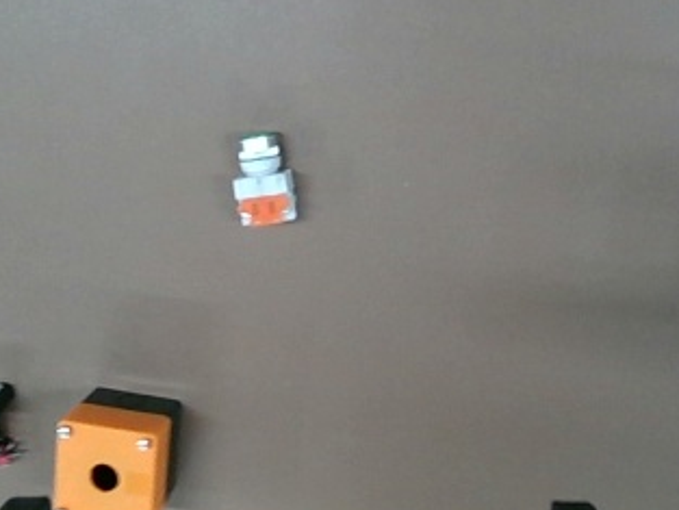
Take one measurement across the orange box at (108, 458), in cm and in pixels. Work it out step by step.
Actual span ≈ 8.4 cm
Opposite edges: (56, 453), (175, 466)
Span in pixels = √((175 - 56)² + (466 - 453)²) = 120 px
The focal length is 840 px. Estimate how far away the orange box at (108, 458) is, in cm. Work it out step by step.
Distance = focal length × actual span / span in pixels = 840 × 8.4 / 120 = 58.8 cm
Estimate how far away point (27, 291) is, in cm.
63.5
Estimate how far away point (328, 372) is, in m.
0.627
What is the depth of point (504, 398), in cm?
61.9
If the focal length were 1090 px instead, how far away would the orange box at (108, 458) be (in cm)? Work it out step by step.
Distance = focal length × actual span / span in pixels = 1090 × 8.4 / 120 = 76.3 cm
